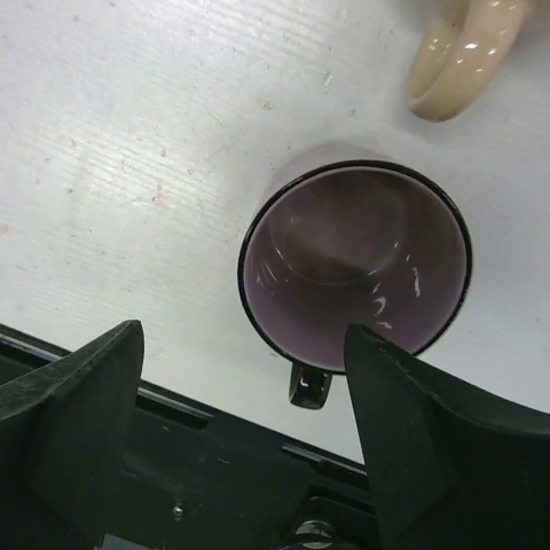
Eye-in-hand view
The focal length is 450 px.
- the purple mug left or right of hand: right
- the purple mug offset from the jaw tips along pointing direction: 8.8 cm
